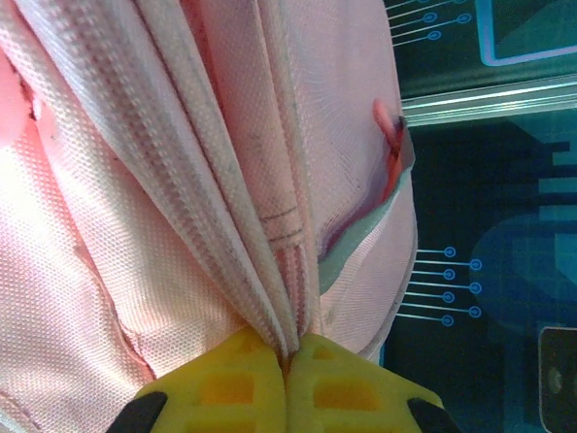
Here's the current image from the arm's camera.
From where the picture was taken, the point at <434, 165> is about 67.3 centimetres away.
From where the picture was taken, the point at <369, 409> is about 6.4 centimetres away.
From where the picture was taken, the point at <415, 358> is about 61.4 centimetres away.
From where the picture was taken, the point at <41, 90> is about 6.3 centimetres away.
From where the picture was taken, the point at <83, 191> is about 7.3 centimetres away.
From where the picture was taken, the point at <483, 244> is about 60.6 centimetres away.
